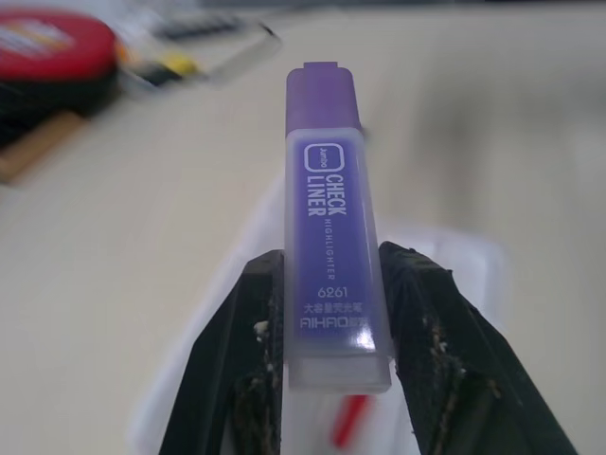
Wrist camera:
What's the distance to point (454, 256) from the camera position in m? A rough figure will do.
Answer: 0.25m.
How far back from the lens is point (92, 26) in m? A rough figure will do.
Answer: 0.51m.
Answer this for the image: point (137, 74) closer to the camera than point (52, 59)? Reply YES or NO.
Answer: NO.
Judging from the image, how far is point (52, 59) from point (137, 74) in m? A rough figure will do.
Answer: 0.11m.
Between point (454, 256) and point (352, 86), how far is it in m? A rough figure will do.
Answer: 0.16m.
